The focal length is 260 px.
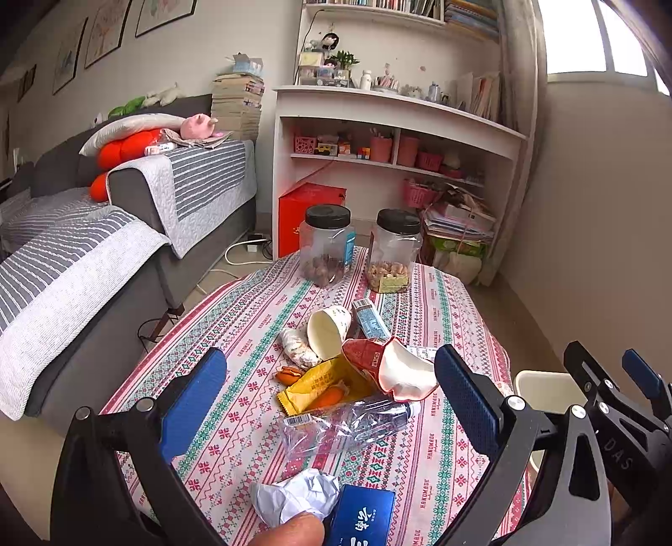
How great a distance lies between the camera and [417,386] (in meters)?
0.284

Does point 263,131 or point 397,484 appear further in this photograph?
point 263,131

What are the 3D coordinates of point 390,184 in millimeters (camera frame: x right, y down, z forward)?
(324, -507, 1312)

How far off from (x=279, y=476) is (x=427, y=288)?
50.6 cm

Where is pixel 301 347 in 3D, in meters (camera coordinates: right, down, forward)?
(-0.044, 0.105, 0.382)

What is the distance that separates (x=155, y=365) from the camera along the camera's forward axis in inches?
13.12

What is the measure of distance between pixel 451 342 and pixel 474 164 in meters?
1.079

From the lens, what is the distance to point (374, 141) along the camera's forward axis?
3.564ft

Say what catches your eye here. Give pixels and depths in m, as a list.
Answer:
- tipped paper cup [328, 330]: 0.375 m
- crumpled paper ball [296, 498]: 0.186 m
- yellow wrapper [321, 384]: 0.343 m
- red-and-white bag [389, 370]: 0.284 m
- crushed plastic bottle [347, 424]: 0.271 m

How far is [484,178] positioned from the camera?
107.0cm

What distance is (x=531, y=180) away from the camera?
2.744 ft

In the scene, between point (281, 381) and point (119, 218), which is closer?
point (281, 381)

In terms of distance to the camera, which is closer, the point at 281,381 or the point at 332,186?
the point at 281,381

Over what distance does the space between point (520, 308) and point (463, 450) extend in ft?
2.957

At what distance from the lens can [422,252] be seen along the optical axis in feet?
3.862

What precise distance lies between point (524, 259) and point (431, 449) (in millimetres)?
1007

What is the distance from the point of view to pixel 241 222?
3.979 feet

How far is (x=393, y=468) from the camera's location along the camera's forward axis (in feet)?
0.827
